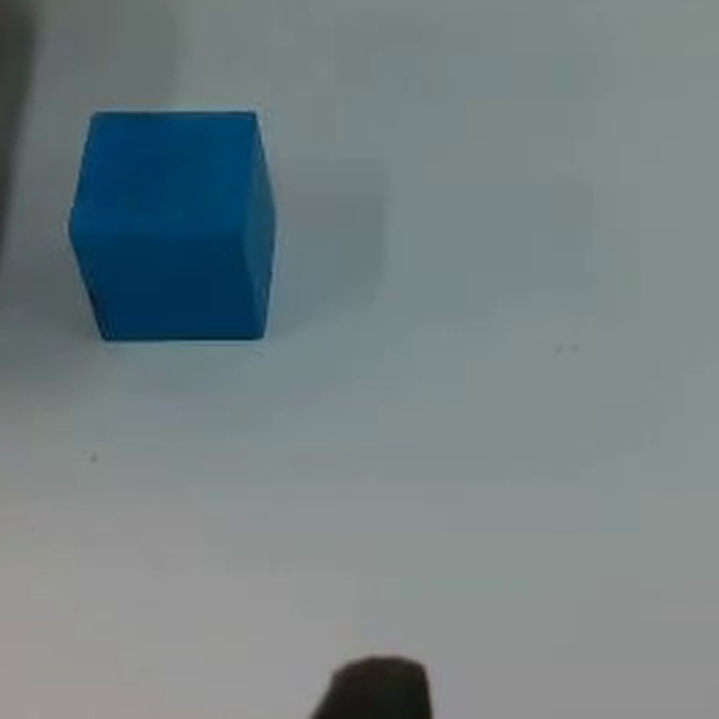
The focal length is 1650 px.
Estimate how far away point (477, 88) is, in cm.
57.0
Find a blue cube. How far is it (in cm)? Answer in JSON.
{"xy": [172, 205], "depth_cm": 46.7}
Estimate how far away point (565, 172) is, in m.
0.544
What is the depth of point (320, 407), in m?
0.484
